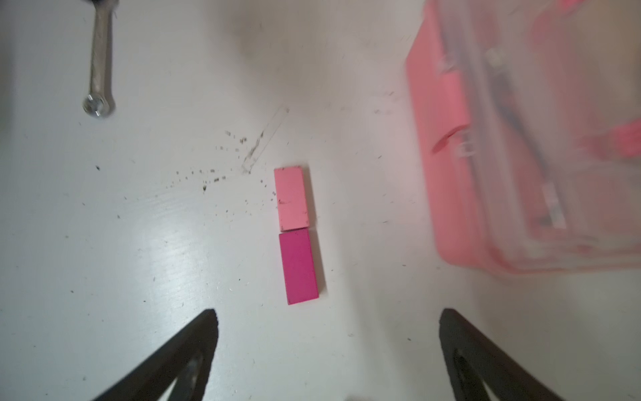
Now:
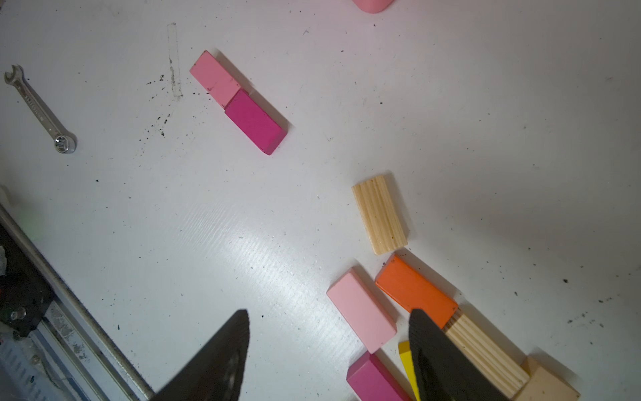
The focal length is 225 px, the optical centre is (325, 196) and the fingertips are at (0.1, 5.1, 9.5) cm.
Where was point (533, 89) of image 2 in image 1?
out of view
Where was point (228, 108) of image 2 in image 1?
[284, 234]
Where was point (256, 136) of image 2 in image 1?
[291, 282]
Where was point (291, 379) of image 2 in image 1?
out of view
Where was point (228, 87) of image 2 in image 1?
[298, 217]
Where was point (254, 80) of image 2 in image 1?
[320, 220]
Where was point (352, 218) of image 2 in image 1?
out of view
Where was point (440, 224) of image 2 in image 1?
out of view
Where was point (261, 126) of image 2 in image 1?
[301, 278]
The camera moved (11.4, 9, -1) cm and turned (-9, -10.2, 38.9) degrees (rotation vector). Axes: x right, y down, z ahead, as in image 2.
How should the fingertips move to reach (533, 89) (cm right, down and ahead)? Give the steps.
In image 1: out of view, so can't triangulate
Estimated depth ≈ 19.1 cm
Right of the camera ≈ 17.7 cm
Down from the camera ≈ -8.5 cm
From the fingertips = (right, down, depth) - fingertips = (17.7, -8.5, 19.1) - (0.1, 5.1, 9.5) = (17.6, -13.6, 9.6) cm
Between the fingers? no
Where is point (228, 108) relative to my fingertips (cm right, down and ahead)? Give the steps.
In image 1: (284, 234)
Lens distortion: small
Without the rotation = (284, 234) rotated by (9, 10.2, -38.9) degrees = (343, 204)
Shift in x = 343 - 228 = 115 px
Pixels from centre = 343 - 325 = 18 px
Depth = (focal length * move right - pixels from centre * move ahead) / shift = (225 * 11.4 - 18 * (-1)) / 115 = (2565 - (-18)) / 115 = 2583 / 115 = 22.5 cm
Right of the camera ≈ -9.7 cm
Down from the camera ≈ -8.2 cm
From the fingertips = (right, down, depth) - fingertips = (-9.7, -8.2, 22.5) - (0.1, 5.1, 9.5) = (-9.8, -13.3, 13.0) cm
Between the fingers? no
